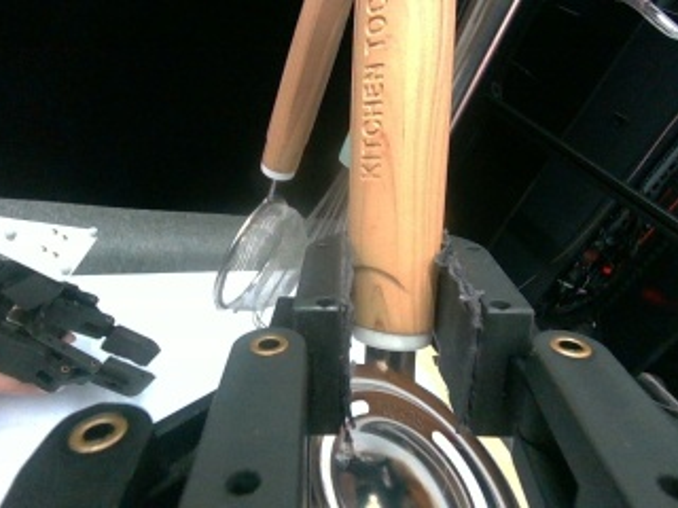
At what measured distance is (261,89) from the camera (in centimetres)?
131.8

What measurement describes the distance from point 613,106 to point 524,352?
5.177 ft

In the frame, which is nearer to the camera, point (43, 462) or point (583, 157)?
point (43, 462)

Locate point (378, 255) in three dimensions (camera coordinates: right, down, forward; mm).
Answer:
(8, 0, 96)

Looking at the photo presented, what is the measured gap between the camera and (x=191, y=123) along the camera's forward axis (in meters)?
1.298

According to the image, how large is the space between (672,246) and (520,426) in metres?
2.037

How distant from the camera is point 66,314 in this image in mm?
349

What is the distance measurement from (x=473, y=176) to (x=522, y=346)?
1.513 meters

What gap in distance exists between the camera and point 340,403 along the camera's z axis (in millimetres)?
78

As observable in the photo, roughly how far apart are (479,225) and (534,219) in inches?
7.55

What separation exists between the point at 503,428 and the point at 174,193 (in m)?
1.469

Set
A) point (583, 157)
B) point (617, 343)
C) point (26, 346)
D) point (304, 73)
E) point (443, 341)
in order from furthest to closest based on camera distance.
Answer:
1. point (617, 343)
2. point (583, 157)
3. point (26, 346)
4. point (304, 73)
5. point (443, 341)

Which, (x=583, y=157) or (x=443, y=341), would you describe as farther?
(x=583, y=157)

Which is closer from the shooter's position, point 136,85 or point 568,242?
point 136,85

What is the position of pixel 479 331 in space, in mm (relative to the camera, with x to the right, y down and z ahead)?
(23, 13, 75)

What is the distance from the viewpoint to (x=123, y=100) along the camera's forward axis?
1176 mm

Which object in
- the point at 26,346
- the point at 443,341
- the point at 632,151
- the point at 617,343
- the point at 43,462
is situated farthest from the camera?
the point at 617,343

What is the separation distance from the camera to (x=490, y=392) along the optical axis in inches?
3.04

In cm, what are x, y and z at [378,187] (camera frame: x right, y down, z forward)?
(0.8, -1.4, 9.4)

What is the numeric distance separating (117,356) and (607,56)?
1.548 metres

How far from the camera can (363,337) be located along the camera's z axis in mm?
97

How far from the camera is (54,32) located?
1.014 m

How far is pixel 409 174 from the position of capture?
0.305 ft
